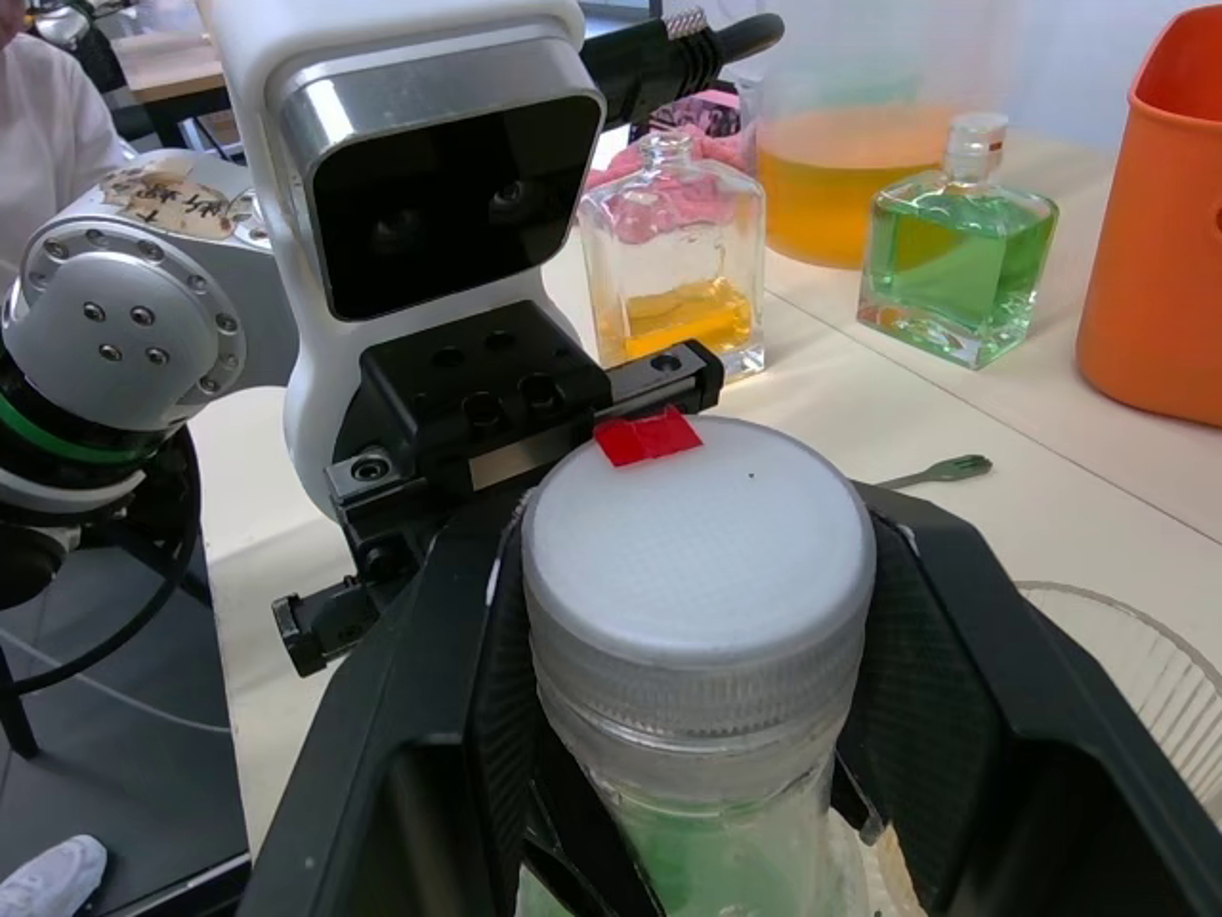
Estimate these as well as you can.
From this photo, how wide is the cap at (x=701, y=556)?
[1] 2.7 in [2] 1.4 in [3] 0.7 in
[2] 1.4 in
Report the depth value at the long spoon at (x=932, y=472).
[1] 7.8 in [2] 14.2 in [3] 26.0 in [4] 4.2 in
[2] 14.2 in
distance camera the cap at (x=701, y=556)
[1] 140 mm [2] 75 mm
[2] 75 mm
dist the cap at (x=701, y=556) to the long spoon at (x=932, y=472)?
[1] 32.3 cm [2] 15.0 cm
[1] 32.3 cm
